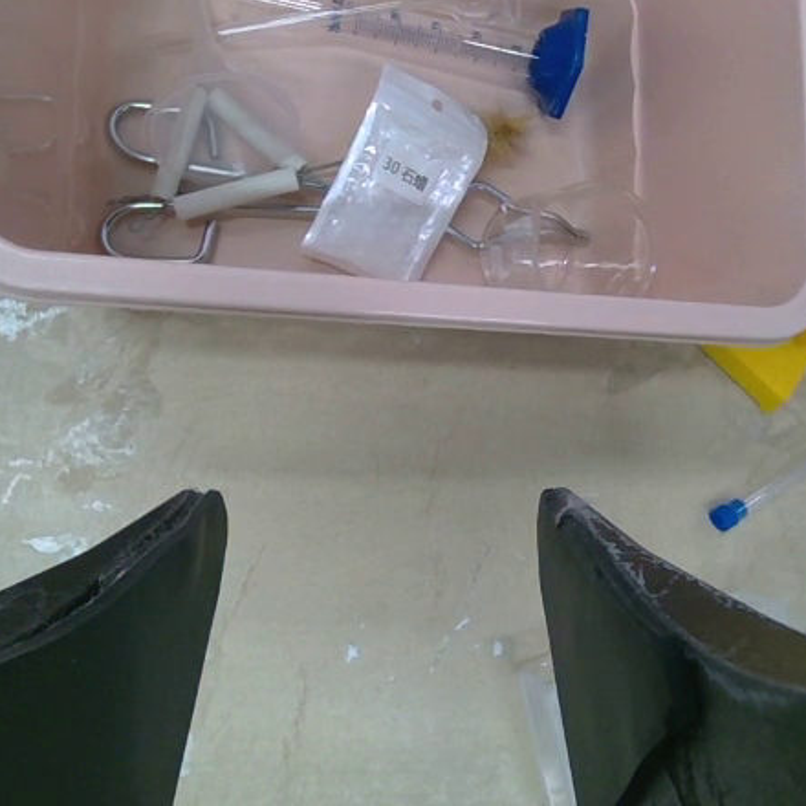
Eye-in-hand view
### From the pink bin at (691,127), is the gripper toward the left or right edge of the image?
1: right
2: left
2

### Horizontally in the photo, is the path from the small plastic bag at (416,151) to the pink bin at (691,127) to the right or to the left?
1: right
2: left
1

